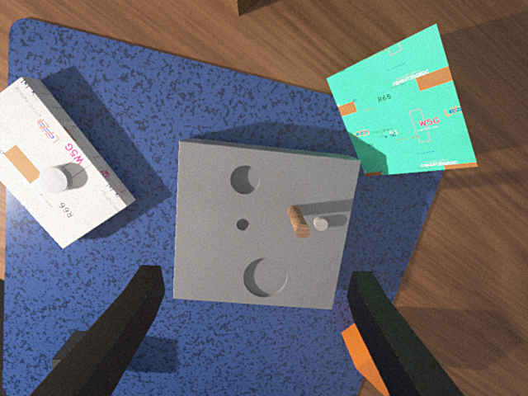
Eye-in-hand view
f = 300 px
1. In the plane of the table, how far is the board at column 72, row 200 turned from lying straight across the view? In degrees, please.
57
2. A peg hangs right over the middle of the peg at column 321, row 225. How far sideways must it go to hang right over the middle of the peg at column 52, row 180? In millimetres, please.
201
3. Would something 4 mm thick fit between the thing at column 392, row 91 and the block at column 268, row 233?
yes
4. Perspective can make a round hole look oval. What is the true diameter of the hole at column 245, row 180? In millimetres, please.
22
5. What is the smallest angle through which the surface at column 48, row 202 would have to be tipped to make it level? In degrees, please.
0
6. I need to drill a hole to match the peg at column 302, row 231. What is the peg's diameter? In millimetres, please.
9
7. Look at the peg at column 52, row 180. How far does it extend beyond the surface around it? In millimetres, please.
7
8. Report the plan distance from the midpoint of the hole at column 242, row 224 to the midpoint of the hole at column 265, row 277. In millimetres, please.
49
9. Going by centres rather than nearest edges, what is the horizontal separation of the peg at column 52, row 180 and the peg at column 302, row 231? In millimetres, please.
179
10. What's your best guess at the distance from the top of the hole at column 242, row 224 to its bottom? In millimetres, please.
5
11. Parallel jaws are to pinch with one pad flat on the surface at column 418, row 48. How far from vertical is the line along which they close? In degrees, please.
58
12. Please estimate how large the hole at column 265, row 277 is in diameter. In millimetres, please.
36
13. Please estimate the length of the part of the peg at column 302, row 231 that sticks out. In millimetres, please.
43
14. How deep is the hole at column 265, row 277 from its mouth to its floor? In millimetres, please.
4
